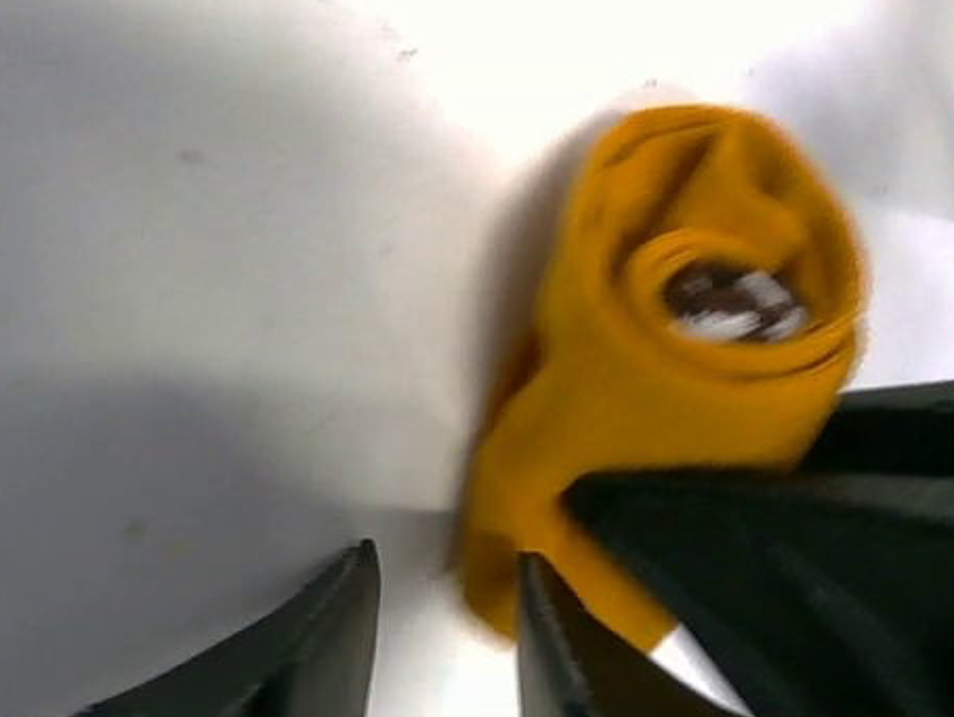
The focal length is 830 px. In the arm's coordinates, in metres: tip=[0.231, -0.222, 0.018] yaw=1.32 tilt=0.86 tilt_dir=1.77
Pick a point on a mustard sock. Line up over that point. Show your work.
Mustard sock: pixel (606, 387)
Going straight down, the gripper lands at: (394, 536)
Gap right in the image ≈ 0.018 m
Gap up in the image ≈ 0.036 m
Image right, in the arm's axes = (cos(yaw), sin(yaw)) = (cos(1.32), sin(1.32)) = (0.248, 0.969)
Image up, in the arm's axes = (-sin(yaw), cos(yaw)) = (-0.969, 0.248)
Move = gap right × image right + gap up × image up = 0.018 × (0.248, 0.969) + 0.036 × (-0.969, 0.248) = (-0.030, 0.026) m
Target = tip + move = (0.231, -0.222) + (-0.030, 0.026) = (0.201, -0.196) m
Distance to move = √((-0.030)² + 0.026²) = 0.040 m
Already lined up (within 0.02 m)? 0.040 ≥ 0.02, so no
